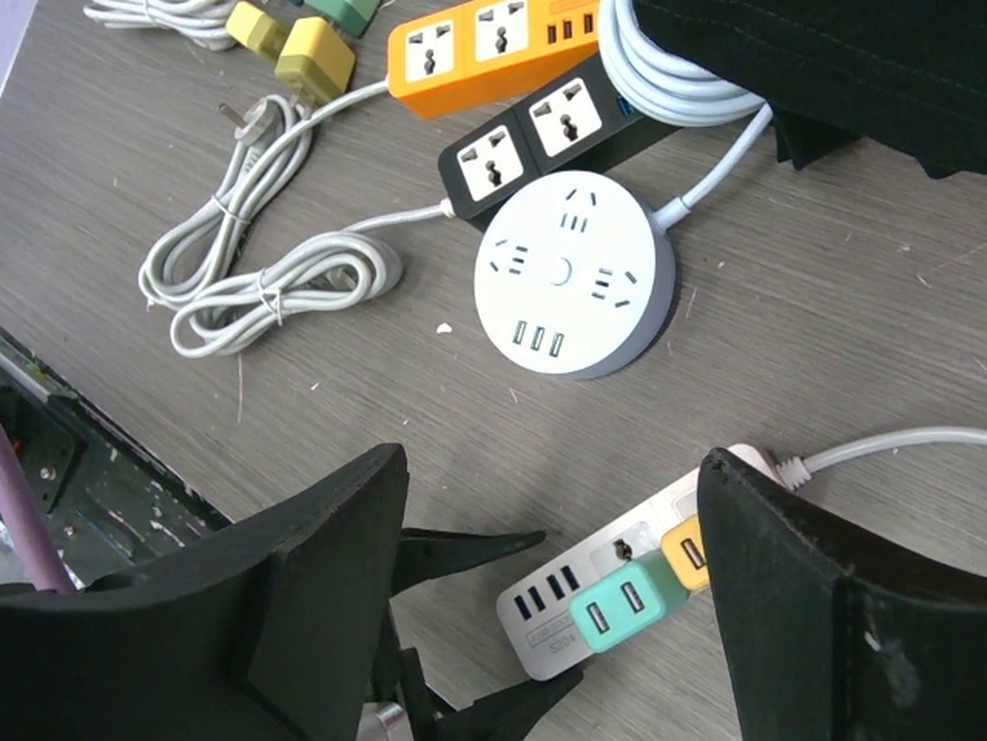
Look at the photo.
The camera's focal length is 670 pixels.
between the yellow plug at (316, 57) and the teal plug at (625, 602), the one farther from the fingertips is the yellow plug.
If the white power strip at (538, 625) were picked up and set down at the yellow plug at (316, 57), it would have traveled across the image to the left.
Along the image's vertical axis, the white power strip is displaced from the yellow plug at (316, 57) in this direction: down.
